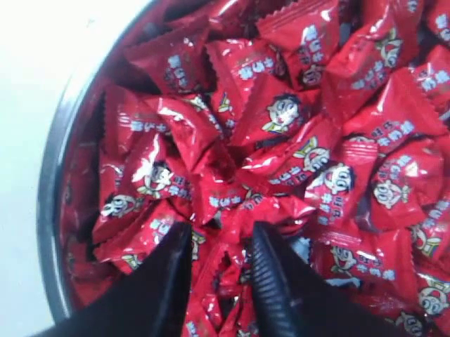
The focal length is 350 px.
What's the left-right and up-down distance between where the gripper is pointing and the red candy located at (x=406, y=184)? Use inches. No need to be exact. 3 inches right and 1 inch up
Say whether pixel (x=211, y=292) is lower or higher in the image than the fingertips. lower
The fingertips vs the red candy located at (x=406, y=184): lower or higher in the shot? lower
